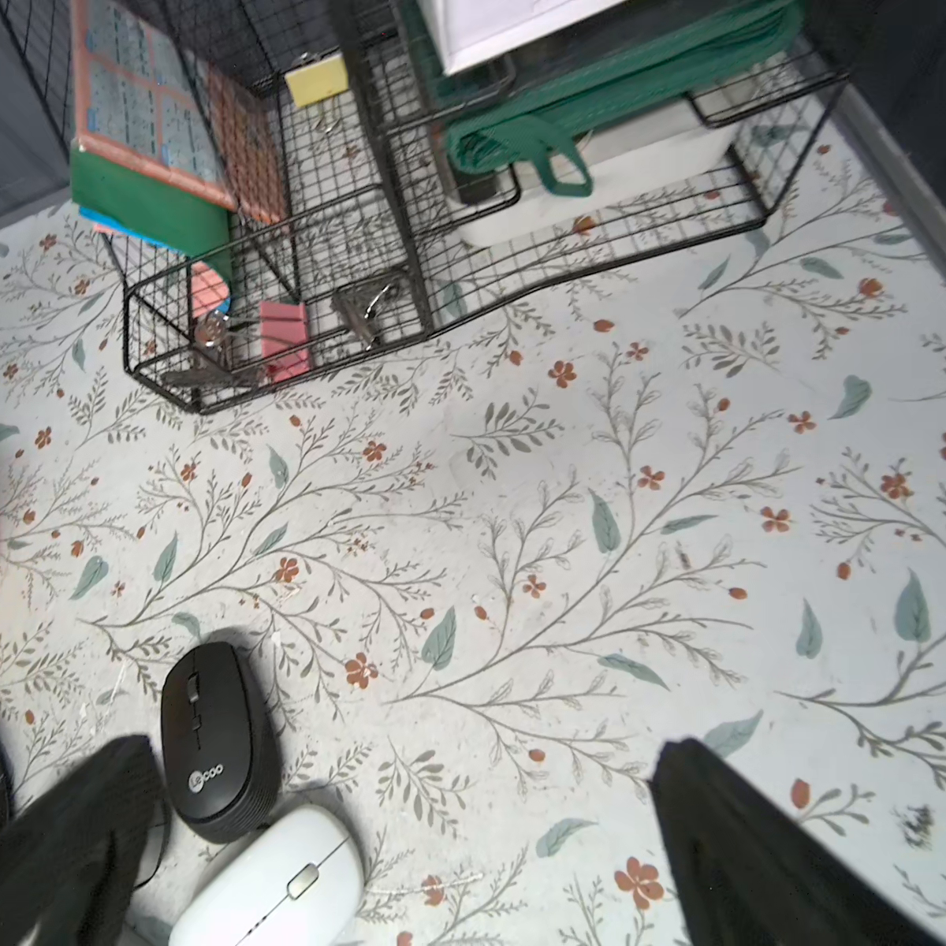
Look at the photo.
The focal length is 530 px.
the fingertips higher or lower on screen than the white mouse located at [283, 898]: Higher
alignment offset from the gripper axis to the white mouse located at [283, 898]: Left: 65 millimeters, then down: 209 millimeters
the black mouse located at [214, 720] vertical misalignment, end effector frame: Down: 169 millimeters
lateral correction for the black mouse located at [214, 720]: Left: 114 millimeters
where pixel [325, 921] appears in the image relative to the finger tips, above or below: Below
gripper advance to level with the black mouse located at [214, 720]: 146 millimeters
